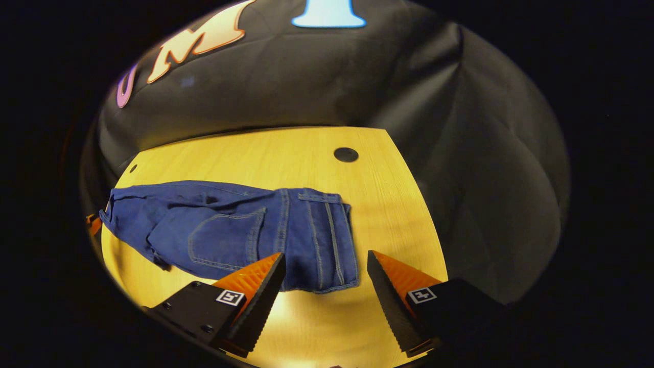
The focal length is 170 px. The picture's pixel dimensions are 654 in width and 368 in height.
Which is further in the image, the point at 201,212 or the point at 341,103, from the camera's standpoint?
the point at 341,103

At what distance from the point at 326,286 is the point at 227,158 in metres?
0.34

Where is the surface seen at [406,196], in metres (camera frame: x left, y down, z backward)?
(-0.141, 0.016, -0.267)

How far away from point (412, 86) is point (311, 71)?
243mm

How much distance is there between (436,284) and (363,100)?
405mm

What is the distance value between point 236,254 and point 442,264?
299mm

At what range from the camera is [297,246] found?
7.33 inches

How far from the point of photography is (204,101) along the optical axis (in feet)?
0.81

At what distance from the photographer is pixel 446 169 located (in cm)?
41.1

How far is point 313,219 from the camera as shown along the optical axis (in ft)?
0.68

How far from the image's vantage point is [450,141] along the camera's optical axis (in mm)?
363

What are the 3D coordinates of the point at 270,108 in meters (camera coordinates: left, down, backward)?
(0.133, -0.213, -0.328)

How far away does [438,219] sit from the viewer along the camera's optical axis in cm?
46.4

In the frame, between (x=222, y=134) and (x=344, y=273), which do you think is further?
(x=222, y=134)

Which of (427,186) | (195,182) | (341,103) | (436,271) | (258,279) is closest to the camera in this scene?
(258,279)

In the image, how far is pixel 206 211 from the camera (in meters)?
0.21

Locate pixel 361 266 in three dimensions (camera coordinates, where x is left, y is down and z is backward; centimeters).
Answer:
(-4.4, 11.4, -18.5)

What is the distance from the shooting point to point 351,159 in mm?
325

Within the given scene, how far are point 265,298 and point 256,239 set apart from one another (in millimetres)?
125

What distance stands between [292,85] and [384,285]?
1.276 feet

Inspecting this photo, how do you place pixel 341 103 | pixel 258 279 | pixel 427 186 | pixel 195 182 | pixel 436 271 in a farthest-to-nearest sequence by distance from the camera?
pixel 427 186 → pixel 341 103 → pixel 195 182 → pixel 436 271 → pixel 258 279

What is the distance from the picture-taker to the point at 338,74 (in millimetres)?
263

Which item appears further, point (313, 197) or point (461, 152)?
point (461, 152)
